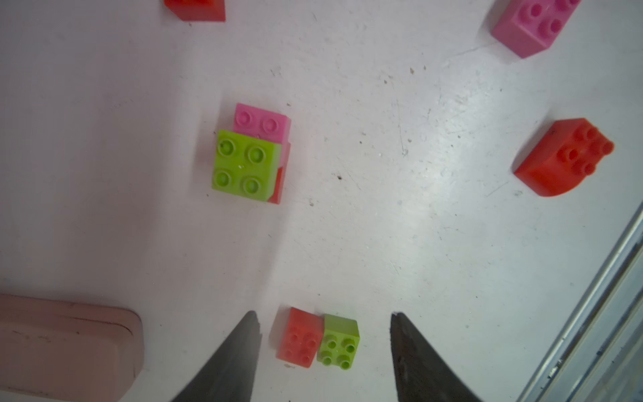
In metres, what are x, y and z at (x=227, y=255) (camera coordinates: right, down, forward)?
(-0.083, 0.046, 0.197)

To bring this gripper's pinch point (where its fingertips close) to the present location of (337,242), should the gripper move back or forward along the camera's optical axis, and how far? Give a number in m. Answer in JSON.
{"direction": "forward", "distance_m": 0.099}

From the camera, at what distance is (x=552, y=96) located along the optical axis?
0.169 m

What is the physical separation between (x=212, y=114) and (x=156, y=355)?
0.222m

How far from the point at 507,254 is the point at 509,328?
7.1 centimetres

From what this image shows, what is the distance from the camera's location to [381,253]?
0.196 m

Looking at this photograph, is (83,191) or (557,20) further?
(83,191)

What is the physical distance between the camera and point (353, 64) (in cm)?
16.4

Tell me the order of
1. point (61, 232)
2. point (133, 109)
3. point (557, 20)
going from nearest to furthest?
1. point (557, 20)
2. point (133, 109)
3. point (61, 232)

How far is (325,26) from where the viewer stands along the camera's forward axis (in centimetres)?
15.9

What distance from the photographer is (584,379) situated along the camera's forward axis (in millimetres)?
223

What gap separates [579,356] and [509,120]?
230mm

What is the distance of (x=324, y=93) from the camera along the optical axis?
169 millimetres

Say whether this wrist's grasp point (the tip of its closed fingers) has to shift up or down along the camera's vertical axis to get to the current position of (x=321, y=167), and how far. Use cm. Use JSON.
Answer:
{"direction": "up", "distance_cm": 7.3}

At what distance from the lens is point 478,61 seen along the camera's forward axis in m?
0.164

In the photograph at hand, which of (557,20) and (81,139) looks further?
(81,139)

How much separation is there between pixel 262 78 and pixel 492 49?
168 mm

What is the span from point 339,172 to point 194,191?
12.0 centimetres

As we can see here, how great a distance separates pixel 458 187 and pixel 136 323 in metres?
0.299

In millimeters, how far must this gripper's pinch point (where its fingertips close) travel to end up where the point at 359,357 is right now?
160

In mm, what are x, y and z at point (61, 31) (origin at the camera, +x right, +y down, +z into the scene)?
(-188, -112, 162)

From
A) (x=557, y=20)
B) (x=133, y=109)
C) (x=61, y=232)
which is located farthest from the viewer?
(x=61, y=232)

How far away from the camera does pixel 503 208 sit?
0.614 ft

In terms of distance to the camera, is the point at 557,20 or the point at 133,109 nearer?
the point at 557,20

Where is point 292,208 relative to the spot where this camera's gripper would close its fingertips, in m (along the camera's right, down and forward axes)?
(-0.024, -0.043, 0.092)

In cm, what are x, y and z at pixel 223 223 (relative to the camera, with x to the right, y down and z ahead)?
(-8.4, 2.0, 19.1)

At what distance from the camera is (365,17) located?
0.158 meters
